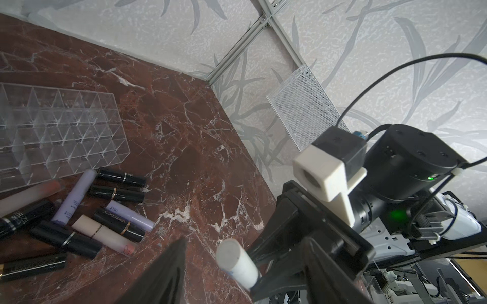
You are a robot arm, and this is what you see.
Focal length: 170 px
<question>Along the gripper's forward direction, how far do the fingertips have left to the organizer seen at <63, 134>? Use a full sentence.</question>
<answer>Only counting the approach direction, the organizer seen at <63, 134> is forward of the fingertip plane by 18.3cm.</answer>
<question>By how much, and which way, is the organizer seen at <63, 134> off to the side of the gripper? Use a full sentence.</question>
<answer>The lateral shift required before the jaws line up with the organizer seen at <63, 134> is 27.6cm left.</answer>
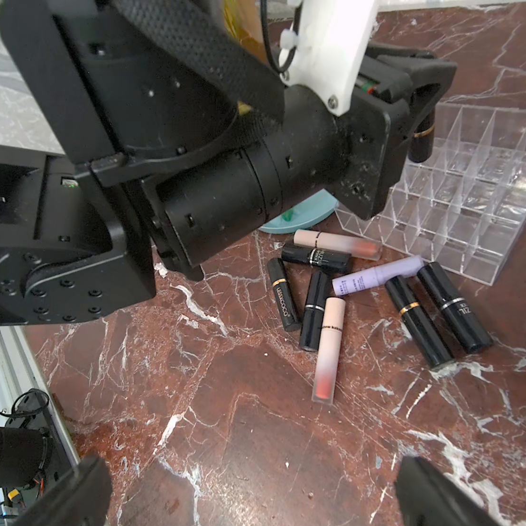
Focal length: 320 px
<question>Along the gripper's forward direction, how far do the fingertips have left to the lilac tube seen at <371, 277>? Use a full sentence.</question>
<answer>Only counting the approach direction, the lilac tube seen at <371, 277> is forward of the fingertip plane by 21.3cm.</answer>
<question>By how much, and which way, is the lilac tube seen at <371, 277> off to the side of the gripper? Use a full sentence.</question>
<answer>The lateral shift required before the jaws line up with the lilac tube seen at <371, 277> is 11.1cm right.</answer>
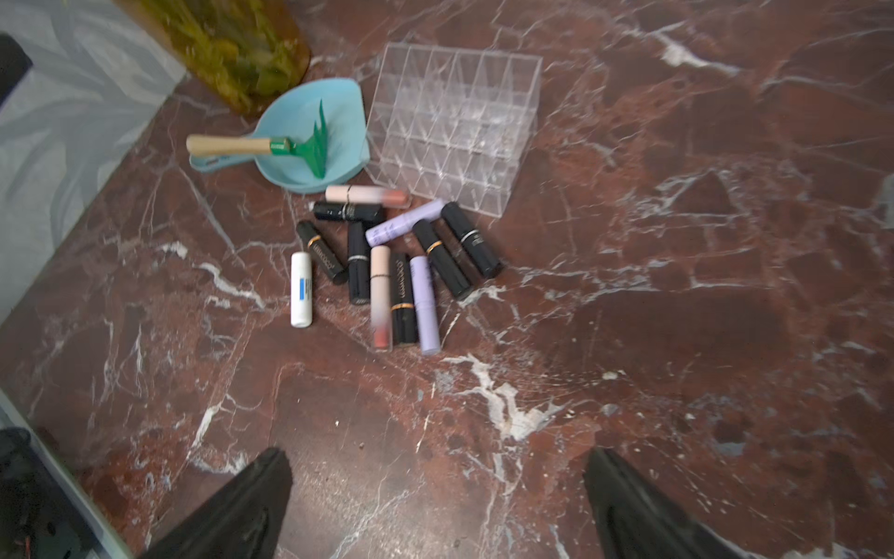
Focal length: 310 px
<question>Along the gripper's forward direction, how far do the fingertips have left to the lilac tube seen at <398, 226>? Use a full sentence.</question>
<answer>Only counting the approach direction, the lilac tube seen at <398, 226> is forward of the fingertip plane by 23.1cm.</answer>
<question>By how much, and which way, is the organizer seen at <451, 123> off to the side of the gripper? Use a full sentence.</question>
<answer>The lateral shift required before the jaws line up with the organizer is 1.2cm right.</answer>
